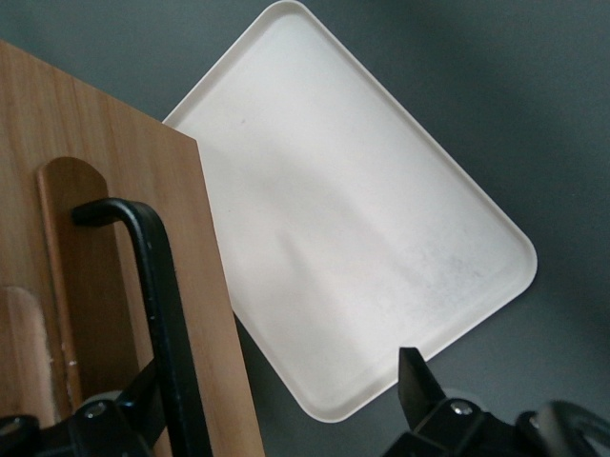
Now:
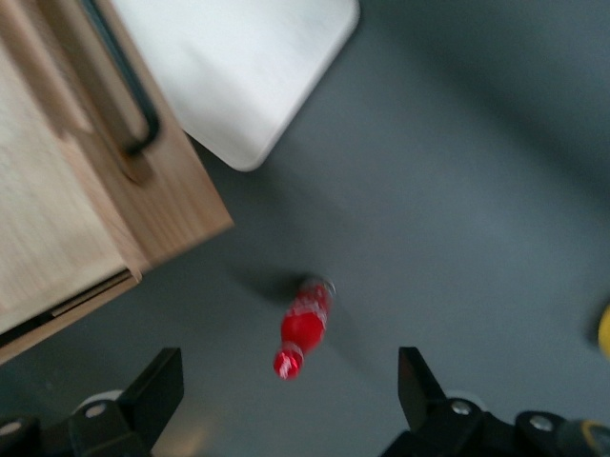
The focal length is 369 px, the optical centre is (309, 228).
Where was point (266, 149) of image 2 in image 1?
[356, 402]
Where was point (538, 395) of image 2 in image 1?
out of view
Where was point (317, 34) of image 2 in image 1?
[468, 283]
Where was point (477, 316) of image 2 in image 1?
out of view
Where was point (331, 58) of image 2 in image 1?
[479, 319]
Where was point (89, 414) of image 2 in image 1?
on the gripper
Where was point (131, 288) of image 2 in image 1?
out of view
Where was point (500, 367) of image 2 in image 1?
out of view
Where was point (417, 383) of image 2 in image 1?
on the gripper
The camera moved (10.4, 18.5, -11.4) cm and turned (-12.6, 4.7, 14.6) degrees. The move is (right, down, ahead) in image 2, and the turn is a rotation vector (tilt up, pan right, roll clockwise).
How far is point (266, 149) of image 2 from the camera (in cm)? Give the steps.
Match in image 1: (356, 402)
Lens distortion: small
Without the rotation = (356, 402) rotated by (12.6, -4.7, -14.6) degrees = (353, 298)
Parallax in y = 298 − 149 = 149 px
Pixels from centre = 298 − 228 = 70 px
Depth = (focal length × move down − pixels from centre × move ahead) / parallax = (369 × 18.5 − 70 × (-11.4)) / 149 = (6826.5 − (-798)) / 149 = 7624.5 / 149 = 51.2 cm
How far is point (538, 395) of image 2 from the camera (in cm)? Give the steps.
Match in image 1: out of view, so can't triangulate
Depth by eye ≈ 51.9 cm
